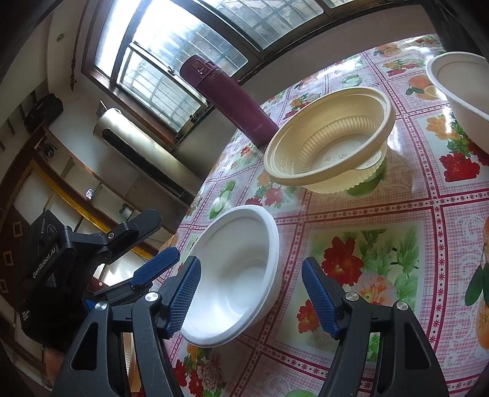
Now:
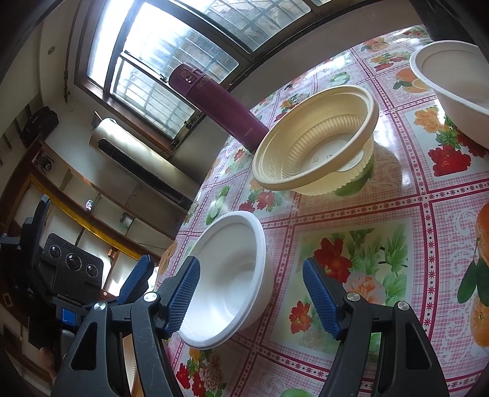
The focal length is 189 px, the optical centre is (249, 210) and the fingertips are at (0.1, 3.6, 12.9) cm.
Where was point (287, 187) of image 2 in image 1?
[299, 183]
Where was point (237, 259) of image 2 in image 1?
[243, 255]
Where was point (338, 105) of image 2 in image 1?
[352, 105]
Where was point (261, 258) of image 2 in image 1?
[275, 254]
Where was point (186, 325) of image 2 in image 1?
[188, 321]
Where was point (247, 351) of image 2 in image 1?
[251, 350]
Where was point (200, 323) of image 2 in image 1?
[202, 320]
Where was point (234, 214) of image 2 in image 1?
[242, 208]
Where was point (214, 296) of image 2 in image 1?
[217, 293]
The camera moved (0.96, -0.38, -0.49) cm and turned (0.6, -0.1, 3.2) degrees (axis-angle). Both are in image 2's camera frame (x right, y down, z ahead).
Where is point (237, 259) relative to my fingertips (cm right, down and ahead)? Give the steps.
In image 1: (243, 255)
Lens distortion: small
Without the rotation = (243, 255) rotated by (-0.6, 0.1, -3.2) degrees = (246, 257)
Shift in x = 246 - 237 = 9 px, too small to triangulate
Depth ~ 19.6 cm
Right of the camera = (x - centre x) * depth / focal length = (237 - 249) * 19.6 / 189 = -1.2 cm
Down from the camera = (y - centre y) * depth / focal length = (259 - 210) * 19.6 / 189 = 5.1 cm
From the fingertips = (right, down, depth) - fingertips = (-1.2, 5.1, 19.6) - (0.1, 3.6, 12.9) = (-1.3, 1.5, 6.7) cm
Between the fingers? no
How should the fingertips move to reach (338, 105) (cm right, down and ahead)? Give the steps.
In image 1: (352, 105)
Lens distortion: too large to triangulate
Depth ~ 17.0 cm
Right of the camera ~ 10.0 cm
Down from the camera ~ -11.8 cm
From the fingertips = (right, down, depth) - fingertips = (10.0, -11.8, 17.0) - (0.1, 3.6, 12.9) = (9.9, -15.4, 4.1) cm
Between the fingers? no
